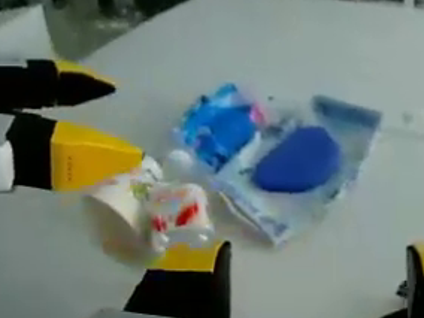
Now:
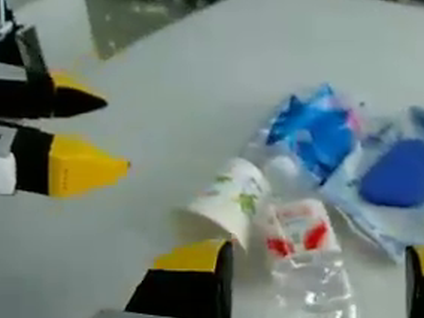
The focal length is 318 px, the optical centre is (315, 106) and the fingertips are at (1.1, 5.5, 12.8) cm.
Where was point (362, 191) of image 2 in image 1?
[254, 179]
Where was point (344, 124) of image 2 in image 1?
[246, 118]
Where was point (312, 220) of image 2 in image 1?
[186, 201]
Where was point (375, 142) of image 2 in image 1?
[275, 132]
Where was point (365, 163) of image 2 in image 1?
[260, 152]
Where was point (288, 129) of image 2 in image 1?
[189, 125]
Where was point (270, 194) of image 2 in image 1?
[162, 182]
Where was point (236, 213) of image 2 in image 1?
[129, 198]
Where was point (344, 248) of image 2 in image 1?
[218, 228]
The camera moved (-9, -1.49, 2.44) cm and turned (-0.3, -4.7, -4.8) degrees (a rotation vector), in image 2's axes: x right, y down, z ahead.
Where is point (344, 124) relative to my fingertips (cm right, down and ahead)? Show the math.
Match in image 1: (246, 118)
Lens distortion: small
Corrected for the turn = (246, 118) rotated by (0.3, 4.7, 4.8) degrees = (272, 112)
Disparity in x = 272 - 344 = -72 px
Pixels from centre = 272 - 315 = -43 px
Depth = (focal length * move right - pixels from centre * move ahead) / disparity = (318 * (-9) - (-43) * 2.44) / (-72) = (-2862 - (-104.92)) / (-72) = -2757.08 / (-72) = 38.3 cm
Right of the camera = (x - centre x) * depth / focal length = (344 - 315) * 38.3 / 318 = 3.5 cm
Down from the camera = (y - centre y) * depth / focal length = (124 - 106) * 38.3 / 318 = 2.2 cm
From the fingertips = (right, down, depth) - fingertips = (3.5, 2.2, 38.3) - (1.1, 5.5, 12.8) = (2.4, -3.3, 25.5) cm
Between the fingers? no
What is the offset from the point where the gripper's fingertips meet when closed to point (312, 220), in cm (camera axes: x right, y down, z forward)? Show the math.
Match in image 1: (186, 201)
Lens distortion: too large to triangulate
Depth: about 22.2 cm
Right of the camera: about -0.2 cm
Down from the camera: about 8.3 cm
From the fingertips = (right, down, depth) - fingertips = (-0.2, 8.3, 22.2) - (1.1, 5.5, 12.8) = (-1.3, 2.8, 9.4) cm
Between the fingers? no
